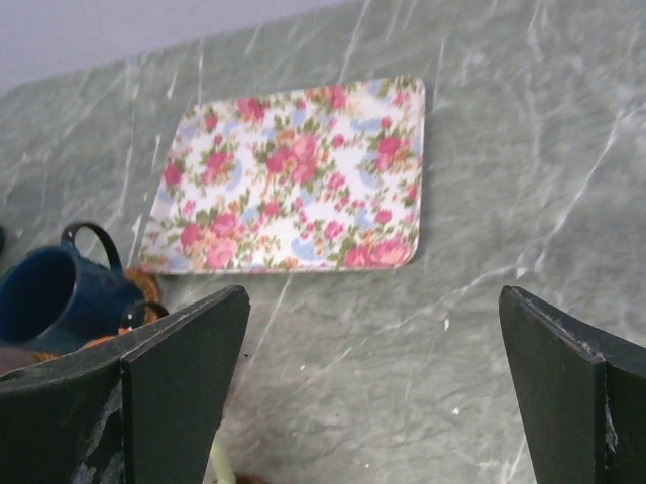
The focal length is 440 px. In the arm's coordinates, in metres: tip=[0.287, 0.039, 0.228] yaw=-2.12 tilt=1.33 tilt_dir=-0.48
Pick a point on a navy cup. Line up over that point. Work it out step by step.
Navy cup: pixel (49, 292)
Spot straight below the gripper: (456, 383)
Error right in the picture: about -0.368 m
Error up in the picture: about 0.082 m
Picture right, in the arm's axes = (cos(yaw), sin(yaw)) = (cos(-2.12), sin(-2.12)) = (-0.522, -0.853)
Picture up, in the arm's axes = (-sin(yaw), cos(yaw)) = (0.853, -0.522)
Move = error right * picture right + error up * picture up = -0.368 * (-0.522, -0.853) + 0.082 * (0.853, -0.522) = (0.262, 0.271) m
New position = tip + move = (0.287, 0.039) + (0.262, 0.271) = (0.549, 0.310) m
Distance to move = sqrt(0.262^2 + 0.271^2) = 0.377 m
Lined up already (within 0.02 m)? 0.377 >= 0.02, so no
